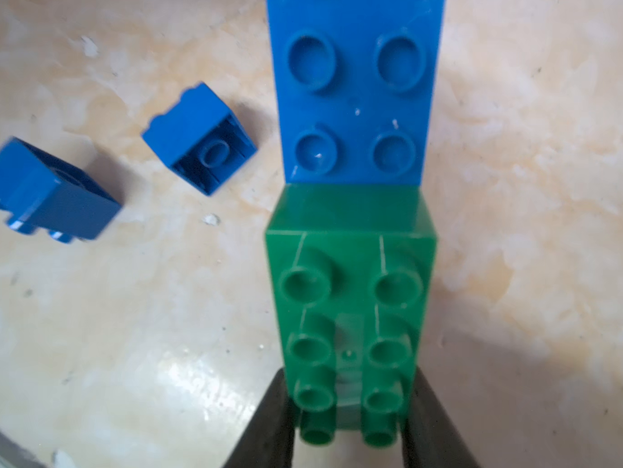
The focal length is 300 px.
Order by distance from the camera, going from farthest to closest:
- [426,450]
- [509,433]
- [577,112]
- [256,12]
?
[256,12], [577,112], [509,433], [426,450]

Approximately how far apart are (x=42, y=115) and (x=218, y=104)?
0.119 metres

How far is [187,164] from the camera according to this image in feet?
0.437

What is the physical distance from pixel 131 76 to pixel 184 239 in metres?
0.096

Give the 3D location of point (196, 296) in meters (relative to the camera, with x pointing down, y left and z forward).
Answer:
(0.025, 0.049, 0.140)

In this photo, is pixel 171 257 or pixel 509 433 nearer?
pixel 509 433

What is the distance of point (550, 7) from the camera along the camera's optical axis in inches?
5.73

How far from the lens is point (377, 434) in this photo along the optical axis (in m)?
0.080

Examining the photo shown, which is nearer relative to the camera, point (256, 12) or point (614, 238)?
point (614, 238)

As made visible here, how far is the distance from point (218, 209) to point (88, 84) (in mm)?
106

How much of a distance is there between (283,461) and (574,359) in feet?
0.373

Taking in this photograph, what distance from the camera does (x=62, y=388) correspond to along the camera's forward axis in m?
0.140

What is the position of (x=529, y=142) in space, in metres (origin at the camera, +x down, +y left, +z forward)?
(-0.040, -0.104, 0.131)

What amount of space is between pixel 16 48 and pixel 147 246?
14.8cm

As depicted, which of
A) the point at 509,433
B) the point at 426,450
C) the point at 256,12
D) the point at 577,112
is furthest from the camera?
the point at 256,12

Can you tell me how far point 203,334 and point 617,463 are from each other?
16.2 cm

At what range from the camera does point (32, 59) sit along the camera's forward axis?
18.8 cm

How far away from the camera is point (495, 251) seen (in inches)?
4.86

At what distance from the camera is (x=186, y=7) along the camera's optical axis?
0.181 m

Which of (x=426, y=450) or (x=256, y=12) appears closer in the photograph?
(x=426, y=450)

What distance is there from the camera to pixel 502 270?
0.398ft

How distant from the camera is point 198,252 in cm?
14.5

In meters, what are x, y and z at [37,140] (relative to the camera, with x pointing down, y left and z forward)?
(-0.046, 0.141, 0.173)
